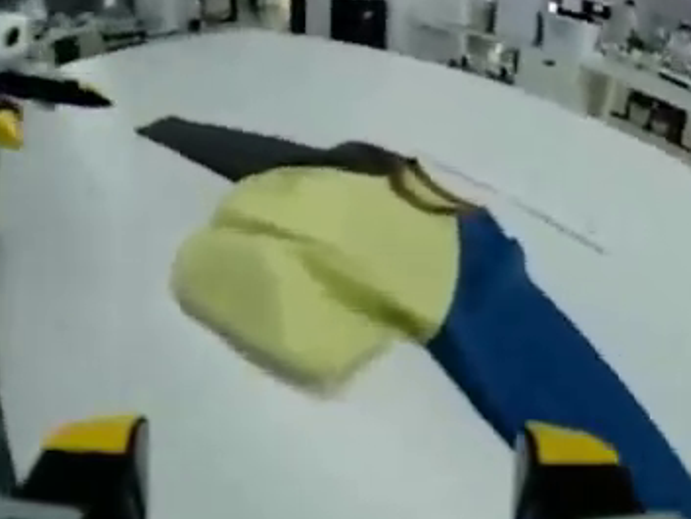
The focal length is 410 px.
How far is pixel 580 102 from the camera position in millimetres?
2076

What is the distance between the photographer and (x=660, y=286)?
0.369 metres

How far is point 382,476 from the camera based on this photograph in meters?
0.222

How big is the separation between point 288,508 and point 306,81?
903 millimetres

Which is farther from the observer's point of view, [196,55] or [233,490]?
[196,55]

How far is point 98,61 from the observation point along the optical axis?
126.7 cm

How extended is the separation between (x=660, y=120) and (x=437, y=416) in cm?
496.4

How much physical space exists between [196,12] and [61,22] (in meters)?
2.035

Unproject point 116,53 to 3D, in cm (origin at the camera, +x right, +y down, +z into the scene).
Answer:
(-96.7, -86.3, 138.7)

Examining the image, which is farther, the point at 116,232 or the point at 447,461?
the point at 116,232

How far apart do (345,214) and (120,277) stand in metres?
0.235

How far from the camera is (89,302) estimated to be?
1.022 feet

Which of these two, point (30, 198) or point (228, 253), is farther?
point (30, 198)

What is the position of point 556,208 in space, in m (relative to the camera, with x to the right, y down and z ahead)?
(0.276, -0.062, 0.484)

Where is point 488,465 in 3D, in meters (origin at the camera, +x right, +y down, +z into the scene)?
(0.092, 0.131, 0.228)

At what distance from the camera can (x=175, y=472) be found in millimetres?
210

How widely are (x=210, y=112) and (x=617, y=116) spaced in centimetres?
457.1

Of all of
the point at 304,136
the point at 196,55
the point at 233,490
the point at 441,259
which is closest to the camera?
the point at 233,490

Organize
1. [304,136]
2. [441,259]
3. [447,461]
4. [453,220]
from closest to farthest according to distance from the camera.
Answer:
1. [447,461]
2. [441,259]
3. [453,220]
4. [304,136]

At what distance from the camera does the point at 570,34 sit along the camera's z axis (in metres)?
1.841

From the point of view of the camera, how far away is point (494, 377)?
0.275 m

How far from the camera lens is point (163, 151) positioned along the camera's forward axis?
1.839ft

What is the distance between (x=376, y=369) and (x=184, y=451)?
14.3 centimetres
